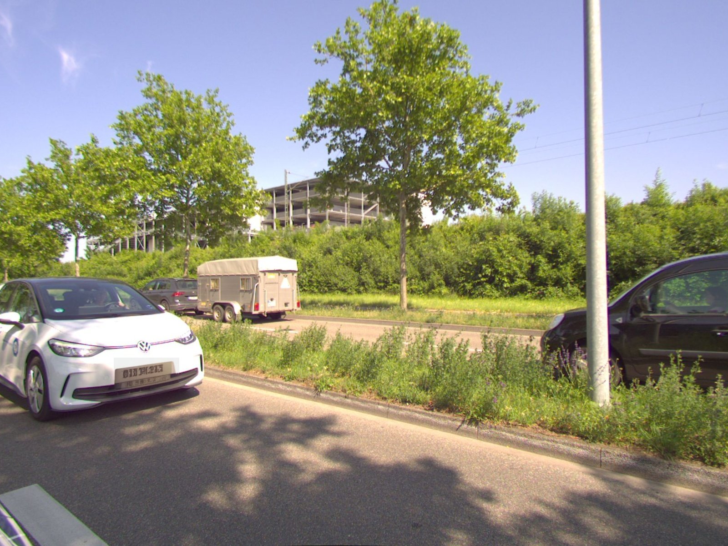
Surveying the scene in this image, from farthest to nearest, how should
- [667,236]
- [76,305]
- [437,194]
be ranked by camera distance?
[667,236] → [437,194] → [76,305]

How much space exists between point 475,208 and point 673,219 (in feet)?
42.9

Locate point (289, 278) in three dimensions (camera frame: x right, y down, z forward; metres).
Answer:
(-2.40, 0.18, 14.44)

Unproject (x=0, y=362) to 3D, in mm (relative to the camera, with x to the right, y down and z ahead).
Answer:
(-4535, 1085, 5428)

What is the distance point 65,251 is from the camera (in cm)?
4593

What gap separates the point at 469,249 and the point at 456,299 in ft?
12.2

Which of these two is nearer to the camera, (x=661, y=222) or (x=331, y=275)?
(x=661, y=222)

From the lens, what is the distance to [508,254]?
25.9 m

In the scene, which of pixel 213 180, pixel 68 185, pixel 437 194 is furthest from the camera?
pixel 68 185

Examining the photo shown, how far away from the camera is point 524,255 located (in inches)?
1034

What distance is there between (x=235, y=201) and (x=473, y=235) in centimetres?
1668

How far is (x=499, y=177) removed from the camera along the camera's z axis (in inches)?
663

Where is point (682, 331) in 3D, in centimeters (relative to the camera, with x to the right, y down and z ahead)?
(370, 66, 550)

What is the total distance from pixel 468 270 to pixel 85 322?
2337cm

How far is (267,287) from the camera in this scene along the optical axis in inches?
573

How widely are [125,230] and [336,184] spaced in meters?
28.7

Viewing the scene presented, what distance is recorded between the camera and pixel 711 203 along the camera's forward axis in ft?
86.1

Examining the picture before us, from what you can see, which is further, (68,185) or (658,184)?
(68,185)

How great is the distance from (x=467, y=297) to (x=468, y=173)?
10747mm

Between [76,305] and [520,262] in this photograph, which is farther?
[520,262]

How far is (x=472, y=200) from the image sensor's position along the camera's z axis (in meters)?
15.9

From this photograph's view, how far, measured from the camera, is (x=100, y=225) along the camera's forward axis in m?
34.8

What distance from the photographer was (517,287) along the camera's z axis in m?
25.1
